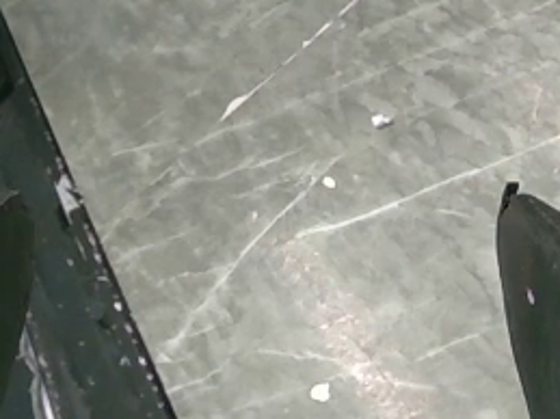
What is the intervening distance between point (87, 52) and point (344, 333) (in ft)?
0.96

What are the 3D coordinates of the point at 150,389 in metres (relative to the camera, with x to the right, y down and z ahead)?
(-0.067, 0.093, 0.458)

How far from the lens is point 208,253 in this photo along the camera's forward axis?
470 millimetres

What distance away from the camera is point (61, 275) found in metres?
0.52

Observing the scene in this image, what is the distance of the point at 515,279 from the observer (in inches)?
5.50

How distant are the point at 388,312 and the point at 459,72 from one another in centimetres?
12.7

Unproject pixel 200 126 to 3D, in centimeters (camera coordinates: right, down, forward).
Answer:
(-4.8, -5.0, 50.8)

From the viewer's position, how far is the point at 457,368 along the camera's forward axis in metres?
0.38

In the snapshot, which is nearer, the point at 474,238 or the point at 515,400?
the point at 515,400

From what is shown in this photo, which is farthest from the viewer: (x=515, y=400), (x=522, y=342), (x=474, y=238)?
(x=474, y=238)

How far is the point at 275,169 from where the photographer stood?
468mm

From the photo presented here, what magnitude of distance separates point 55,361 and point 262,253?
5.56 inches

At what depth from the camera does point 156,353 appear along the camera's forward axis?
46.5cm

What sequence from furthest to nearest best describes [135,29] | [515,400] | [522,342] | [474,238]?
1. [135,29]
2. [474,238]
3. [515,400]
4. [522,342]

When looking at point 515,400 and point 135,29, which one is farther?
point 135,29

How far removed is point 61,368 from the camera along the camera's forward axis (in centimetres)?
49.2

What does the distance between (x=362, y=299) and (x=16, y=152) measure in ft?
0.95

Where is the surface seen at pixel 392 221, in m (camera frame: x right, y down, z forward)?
(0.055, 0.005, 0.421)

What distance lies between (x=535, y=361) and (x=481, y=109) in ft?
0.99

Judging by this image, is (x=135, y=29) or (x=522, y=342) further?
(x=135, y=29)

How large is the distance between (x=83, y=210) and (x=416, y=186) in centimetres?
22.0

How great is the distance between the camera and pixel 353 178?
441 mm

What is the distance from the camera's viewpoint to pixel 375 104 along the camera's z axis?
1.478ft
